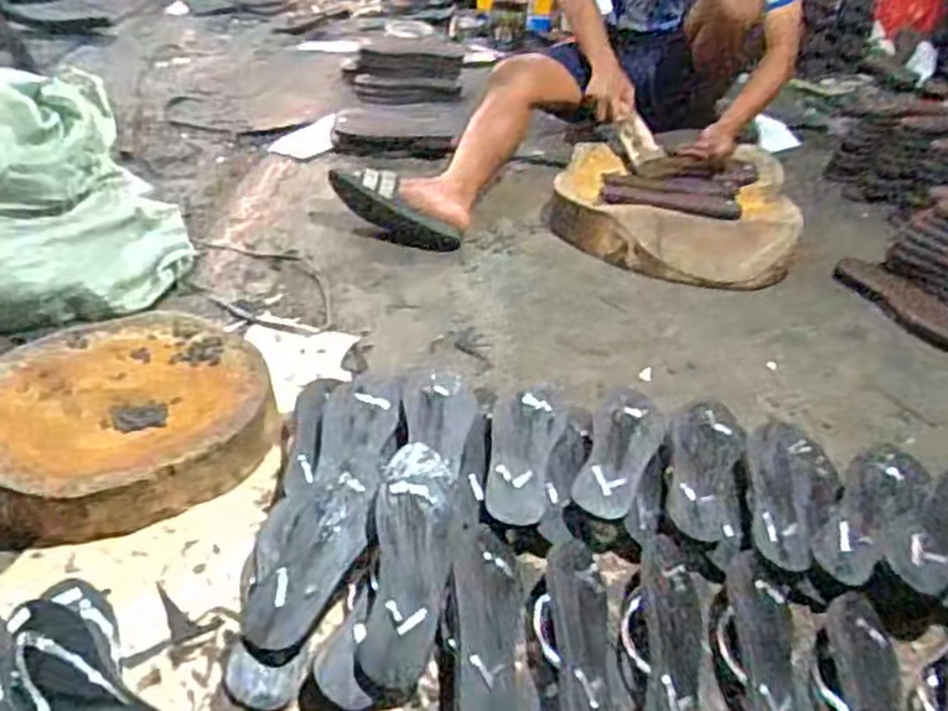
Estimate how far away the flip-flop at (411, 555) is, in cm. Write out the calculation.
Opposite edges: (424, 443), (390, 692)
Actual span ≈ 26.8 cm
Apparent span = √((424 − 390)² + (692 − 443)²) = 251 px
Focal length ≈ 810 px
Distance = focal length × actual span ÷ apparent span = 810 × 26.8 ÷ 251 = 86.5 cm
